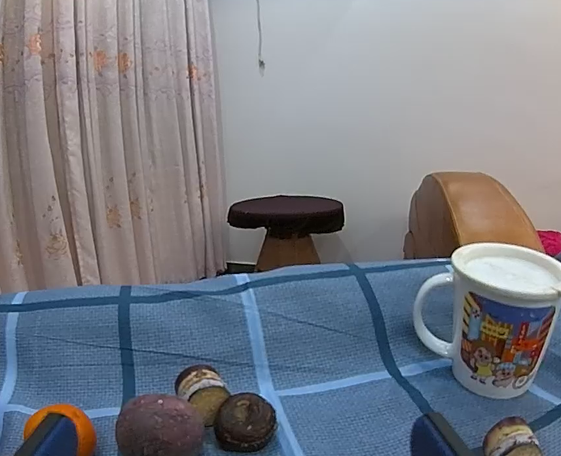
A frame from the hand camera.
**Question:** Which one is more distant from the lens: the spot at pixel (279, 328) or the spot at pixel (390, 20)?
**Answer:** spot at pixel (390, 20)

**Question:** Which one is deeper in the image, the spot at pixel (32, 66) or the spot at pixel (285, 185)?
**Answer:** spot at pixel (285, 185)

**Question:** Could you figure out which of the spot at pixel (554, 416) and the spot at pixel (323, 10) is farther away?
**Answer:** spot at pixel (323, 10)

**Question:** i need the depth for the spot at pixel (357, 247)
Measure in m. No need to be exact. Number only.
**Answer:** 2.6

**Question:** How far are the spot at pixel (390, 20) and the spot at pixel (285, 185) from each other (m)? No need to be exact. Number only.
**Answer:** 1.3

